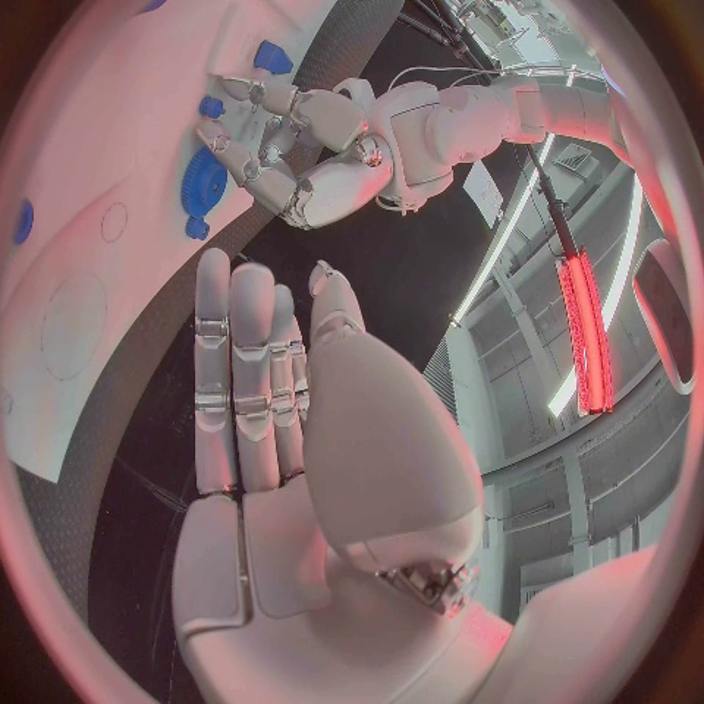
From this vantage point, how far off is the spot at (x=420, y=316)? Estimated at 106.2 cm.
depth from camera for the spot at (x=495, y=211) 85.7 cm from the camera.
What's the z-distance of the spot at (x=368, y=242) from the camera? It's roughly 91.0 cm from the lens.
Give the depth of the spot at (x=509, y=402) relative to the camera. It's 202.4 cm away.
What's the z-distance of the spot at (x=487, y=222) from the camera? 88.0 cm from the camera.
